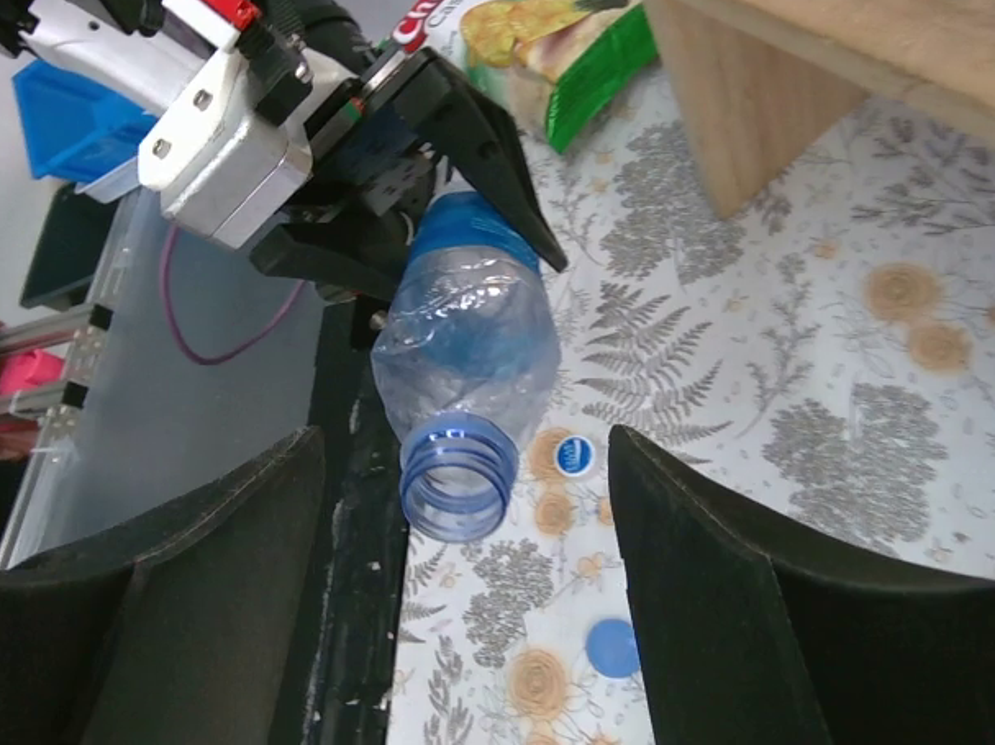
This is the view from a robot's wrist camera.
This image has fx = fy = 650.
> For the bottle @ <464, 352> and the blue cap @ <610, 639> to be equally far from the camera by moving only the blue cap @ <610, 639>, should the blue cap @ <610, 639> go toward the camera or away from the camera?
toward the camera
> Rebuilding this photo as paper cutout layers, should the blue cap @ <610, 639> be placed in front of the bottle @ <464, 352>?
no
